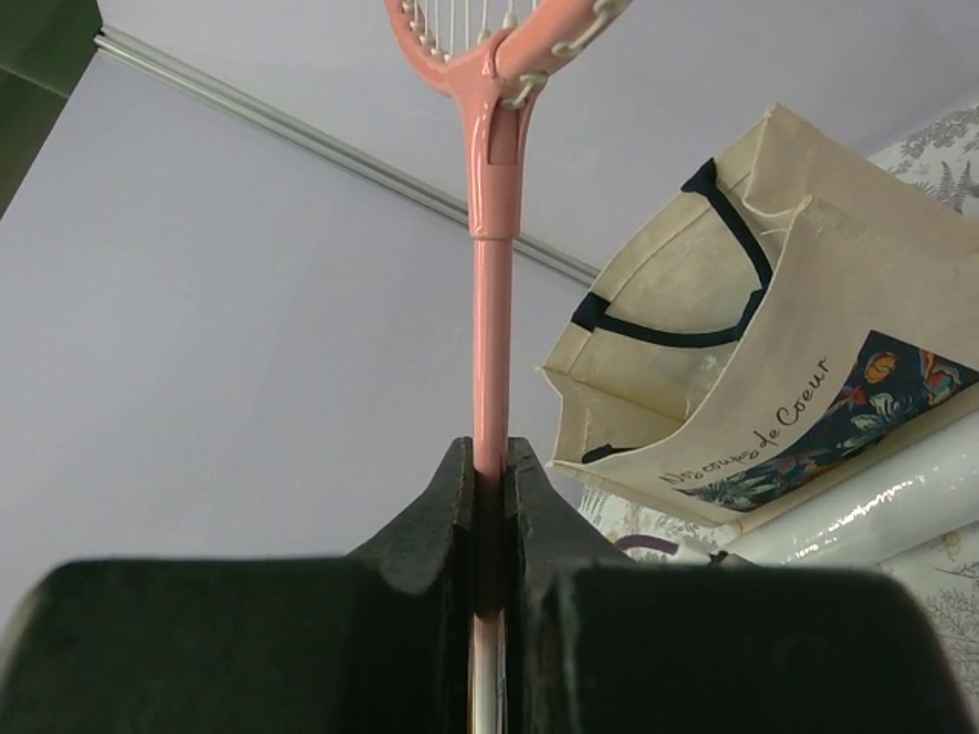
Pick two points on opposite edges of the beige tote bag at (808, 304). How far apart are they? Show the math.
Real size ≈ 35.0 cm
Opposite edges: (682, 517), (887, 174)
Apparent size = √((887 - 682)² + (517 - 174)²) = 400 px
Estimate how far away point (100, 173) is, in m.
0.86
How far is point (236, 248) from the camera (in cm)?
91.0
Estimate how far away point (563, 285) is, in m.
1.10
